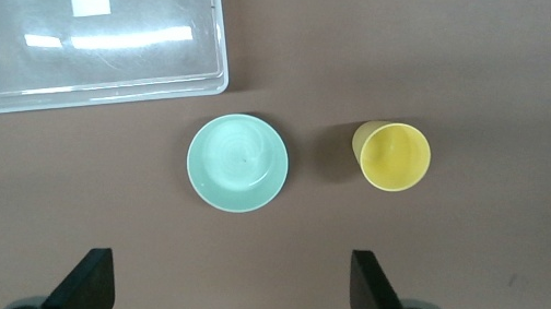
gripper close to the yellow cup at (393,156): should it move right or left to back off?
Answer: left
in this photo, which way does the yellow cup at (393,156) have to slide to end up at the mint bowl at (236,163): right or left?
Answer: left
